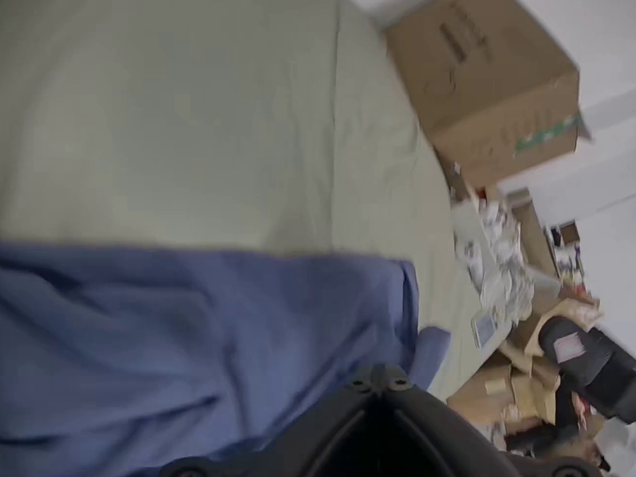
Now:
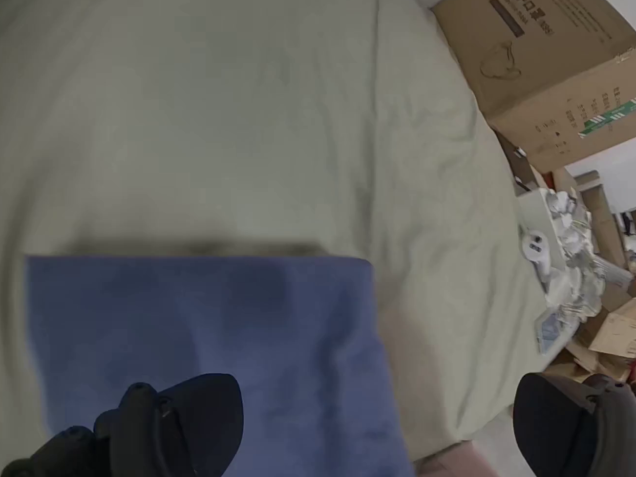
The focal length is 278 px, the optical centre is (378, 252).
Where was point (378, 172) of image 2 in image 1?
[335, 176]
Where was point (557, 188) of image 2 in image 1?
[488, 199]
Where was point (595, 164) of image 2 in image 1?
[525, 182]
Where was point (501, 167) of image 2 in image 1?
[438, 179]
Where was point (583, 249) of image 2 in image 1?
[513, 256]
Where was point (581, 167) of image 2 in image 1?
[512, 185]
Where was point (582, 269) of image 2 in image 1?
[513, 274]
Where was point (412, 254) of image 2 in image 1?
[364, 250]
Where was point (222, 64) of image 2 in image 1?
[208, 64]
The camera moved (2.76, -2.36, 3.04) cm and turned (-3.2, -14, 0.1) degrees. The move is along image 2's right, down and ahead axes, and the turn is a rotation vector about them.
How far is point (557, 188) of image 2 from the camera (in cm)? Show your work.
Same point in image 1: (488, 199)
Lens distortion: too large to triangulate
Estimated depth ≈ 98.7 cm
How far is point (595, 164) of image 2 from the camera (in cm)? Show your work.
Same point in image 1: (525, 182)
Lens distortion: too large to triangulate
Estimated depth ≈ 203.4 cm
